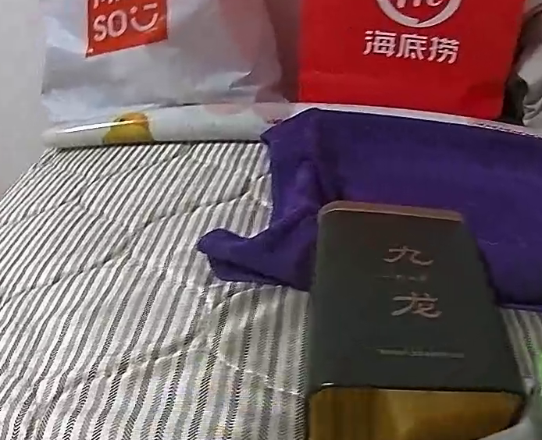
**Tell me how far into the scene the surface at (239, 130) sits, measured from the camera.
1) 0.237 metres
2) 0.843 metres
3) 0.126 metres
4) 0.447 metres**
4

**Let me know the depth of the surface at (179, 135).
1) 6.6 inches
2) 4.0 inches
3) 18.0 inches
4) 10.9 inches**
3

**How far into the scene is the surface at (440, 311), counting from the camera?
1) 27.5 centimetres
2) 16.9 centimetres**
2

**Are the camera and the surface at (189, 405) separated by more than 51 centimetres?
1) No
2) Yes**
1

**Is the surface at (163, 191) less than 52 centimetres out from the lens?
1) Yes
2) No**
1

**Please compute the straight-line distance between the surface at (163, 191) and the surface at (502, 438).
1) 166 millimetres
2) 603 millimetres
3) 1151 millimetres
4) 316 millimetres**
4

